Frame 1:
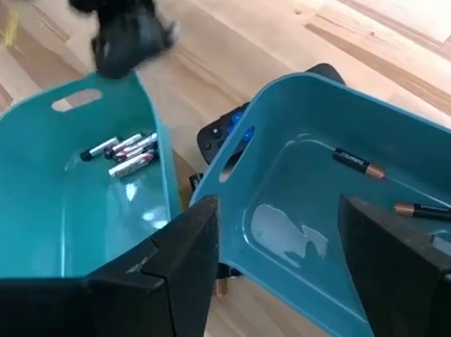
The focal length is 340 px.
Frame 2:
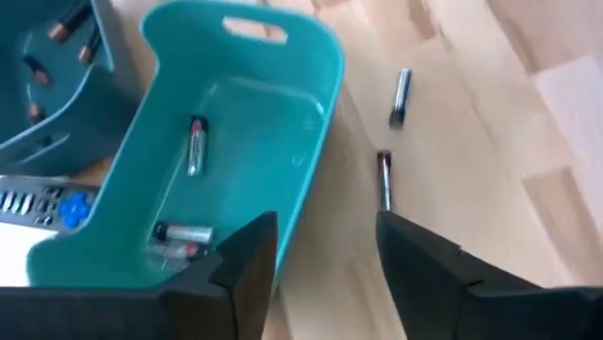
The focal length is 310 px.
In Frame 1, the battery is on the right.
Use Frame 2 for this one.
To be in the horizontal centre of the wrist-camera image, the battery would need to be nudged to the right.
